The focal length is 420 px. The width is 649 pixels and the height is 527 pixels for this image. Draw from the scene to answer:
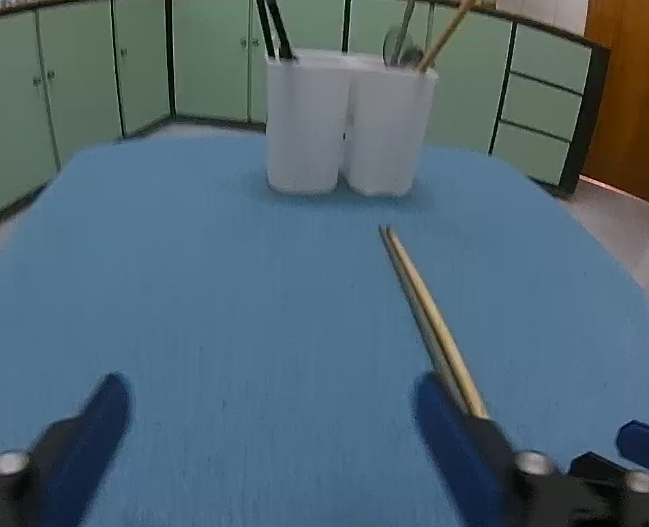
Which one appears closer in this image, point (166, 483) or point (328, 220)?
point (166, 483)

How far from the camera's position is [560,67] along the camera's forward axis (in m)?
1.467

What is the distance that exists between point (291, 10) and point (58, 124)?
1.139 meters

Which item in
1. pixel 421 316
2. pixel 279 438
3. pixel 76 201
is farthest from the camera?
pixel 76 201

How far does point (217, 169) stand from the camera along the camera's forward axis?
1.353ft

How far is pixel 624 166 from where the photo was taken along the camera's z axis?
2.052 metres

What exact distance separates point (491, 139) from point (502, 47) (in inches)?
17.01

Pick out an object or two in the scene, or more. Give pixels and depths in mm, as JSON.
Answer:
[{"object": "white holder", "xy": [349, 125], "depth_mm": 357}, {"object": "blue table", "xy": [202, 302], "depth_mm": 246}]

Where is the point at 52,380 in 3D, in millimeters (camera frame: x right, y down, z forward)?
(-141, 62, 180)

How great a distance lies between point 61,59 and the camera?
4.032 ft

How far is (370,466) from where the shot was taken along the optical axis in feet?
0.556

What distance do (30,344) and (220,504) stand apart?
0.488 feet

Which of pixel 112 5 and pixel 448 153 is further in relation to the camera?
pixel 112 5

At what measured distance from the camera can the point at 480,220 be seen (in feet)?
1.243

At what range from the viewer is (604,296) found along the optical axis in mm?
299

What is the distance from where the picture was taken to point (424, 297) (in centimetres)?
26.5

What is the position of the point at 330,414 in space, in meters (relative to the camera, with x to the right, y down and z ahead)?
(0.004, 0.072, 0.190)

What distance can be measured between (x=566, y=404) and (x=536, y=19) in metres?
2.363
